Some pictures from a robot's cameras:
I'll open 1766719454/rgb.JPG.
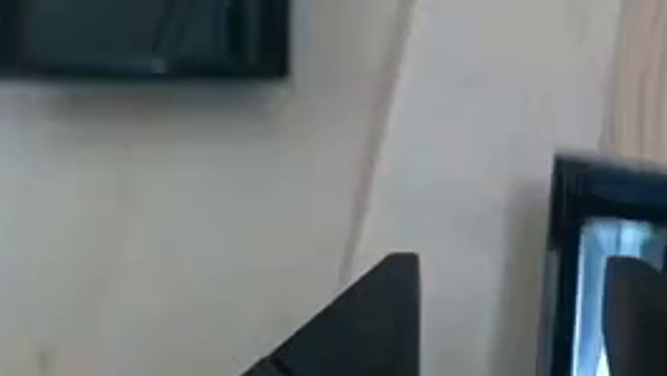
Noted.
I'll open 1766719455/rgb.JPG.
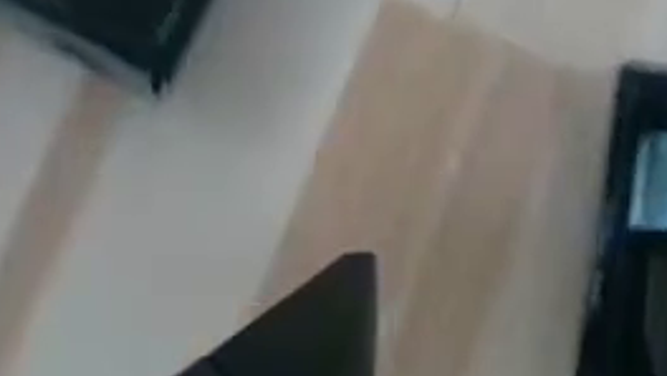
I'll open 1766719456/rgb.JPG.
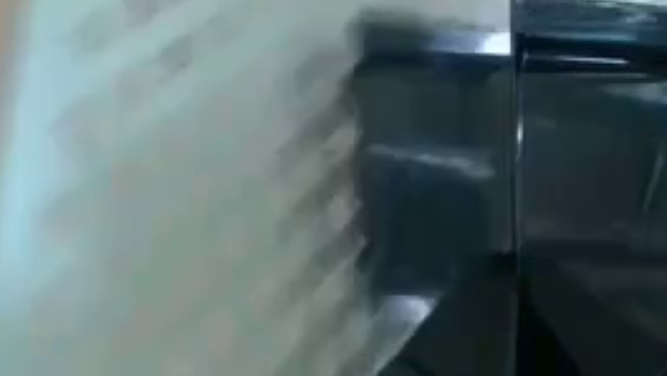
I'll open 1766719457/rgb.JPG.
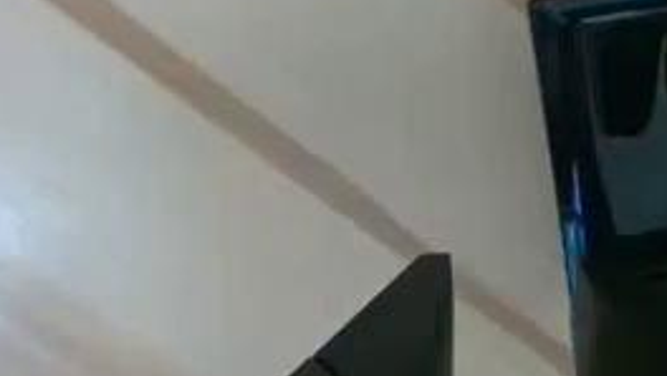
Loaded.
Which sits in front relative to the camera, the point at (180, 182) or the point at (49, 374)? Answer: point at (180, 182)
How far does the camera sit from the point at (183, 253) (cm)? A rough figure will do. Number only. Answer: 15
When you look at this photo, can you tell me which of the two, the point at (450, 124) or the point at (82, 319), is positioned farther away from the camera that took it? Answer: point at (82, 319)
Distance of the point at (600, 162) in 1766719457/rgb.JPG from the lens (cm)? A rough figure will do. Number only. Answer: 11
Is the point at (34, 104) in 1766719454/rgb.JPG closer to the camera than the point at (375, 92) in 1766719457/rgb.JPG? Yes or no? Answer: No
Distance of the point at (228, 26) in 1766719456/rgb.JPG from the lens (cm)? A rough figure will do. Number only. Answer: 16
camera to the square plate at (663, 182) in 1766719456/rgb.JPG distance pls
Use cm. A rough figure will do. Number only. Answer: 13
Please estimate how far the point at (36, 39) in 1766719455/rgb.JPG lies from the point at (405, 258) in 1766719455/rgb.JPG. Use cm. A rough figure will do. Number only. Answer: 8
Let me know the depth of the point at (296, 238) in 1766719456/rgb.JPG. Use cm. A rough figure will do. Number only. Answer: 17
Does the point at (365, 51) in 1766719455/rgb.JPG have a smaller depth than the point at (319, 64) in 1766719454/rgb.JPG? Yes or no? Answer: Yes
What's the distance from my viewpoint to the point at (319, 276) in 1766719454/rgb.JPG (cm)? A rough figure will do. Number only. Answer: 16
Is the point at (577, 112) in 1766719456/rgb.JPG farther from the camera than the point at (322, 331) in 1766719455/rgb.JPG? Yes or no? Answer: Yes
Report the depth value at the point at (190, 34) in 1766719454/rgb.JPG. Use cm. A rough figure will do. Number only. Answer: 16
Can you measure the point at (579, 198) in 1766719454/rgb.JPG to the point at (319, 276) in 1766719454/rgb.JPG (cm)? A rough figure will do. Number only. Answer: 5
